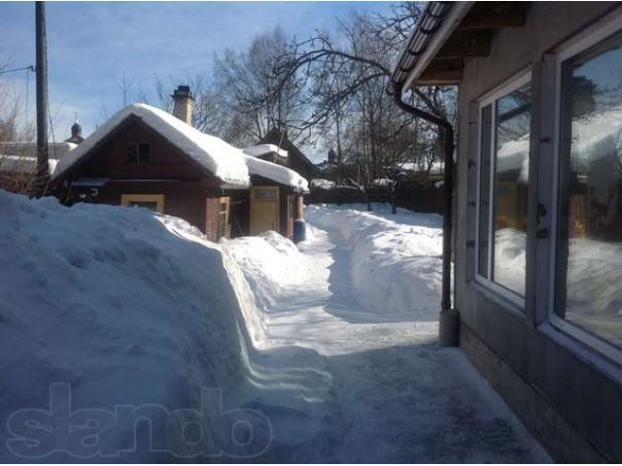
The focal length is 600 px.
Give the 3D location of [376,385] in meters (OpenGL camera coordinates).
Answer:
(0.57, -1.33, -5.23)

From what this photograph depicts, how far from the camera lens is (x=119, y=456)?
2.44 metres

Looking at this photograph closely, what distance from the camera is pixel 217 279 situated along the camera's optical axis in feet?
19.1

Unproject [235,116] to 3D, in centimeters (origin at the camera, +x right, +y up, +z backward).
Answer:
(-605, 941, -4838)

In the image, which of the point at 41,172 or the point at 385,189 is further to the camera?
the point at 385,189

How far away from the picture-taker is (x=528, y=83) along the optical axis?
4.59 metres

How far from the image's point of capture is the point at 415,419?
14.6ft

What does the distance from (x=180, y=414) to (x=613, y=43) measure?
2.96m

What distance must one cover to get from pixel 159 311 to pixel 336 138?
32.2m

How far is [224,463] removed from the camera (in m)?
3.32

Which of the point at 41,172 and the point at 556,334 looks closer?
the point at 556,334

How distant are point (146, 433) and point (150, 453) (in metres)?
0.09

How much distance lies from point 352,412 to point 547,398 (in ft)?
4.78

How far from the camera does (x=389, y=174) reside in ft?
97.7

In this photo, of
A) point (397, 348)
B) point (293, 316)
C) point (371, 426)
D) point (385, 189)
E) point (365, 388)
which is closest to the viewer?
point (371, 426)

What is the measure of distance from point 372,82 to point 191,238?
9120mm

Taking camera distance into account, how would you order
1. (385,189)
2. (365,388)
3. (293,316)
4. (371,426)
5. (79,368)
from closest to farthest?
1. (79,368)
2. (371,426)
3. (365,388)
4. (293,316)
5. (385,189)

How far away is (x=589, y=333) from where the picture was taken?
335 centimetres

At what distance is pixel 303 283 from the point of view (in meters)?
12.7

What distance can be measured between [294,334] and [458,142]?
2.97 m

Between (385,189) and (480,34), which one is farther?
(385,189)

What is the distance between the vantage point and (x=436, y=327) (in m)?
7.59

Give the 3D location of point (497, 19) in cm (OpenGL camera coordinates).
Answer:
(138, 158, -445)
